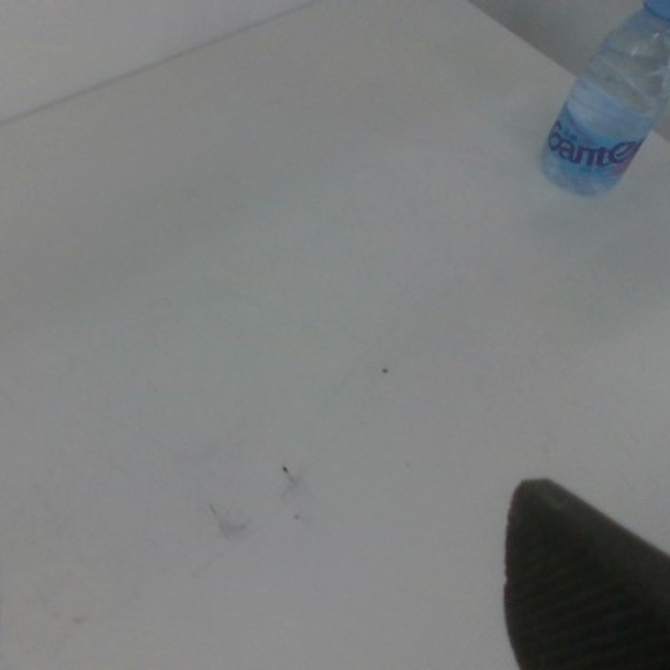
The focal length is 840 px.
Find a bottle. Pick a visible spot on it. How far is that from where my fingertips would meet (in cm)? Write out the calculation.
Where the fingertips would meet: at (247, 555), depth ~ 11.9 cm
Bottle: at (618, 95), depth ~ 58.5 cm
Forward = object depth - fingertip depth = 58.5 - 11.9 = 46.6 cm
Right of the fingertips ~ 27.2 cm
Down from the fingertips ~ -19.7 cm
Straight-line distance = sqrt(forward**2 + right**2 + down**2) = sqrt(46.6**2 + 27.2**2 + (-19.7)**2) = 57.4 cm
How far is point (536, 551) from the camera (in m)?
0.107
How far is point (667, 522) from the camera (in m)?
0.510
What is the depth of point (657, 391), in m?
0.568
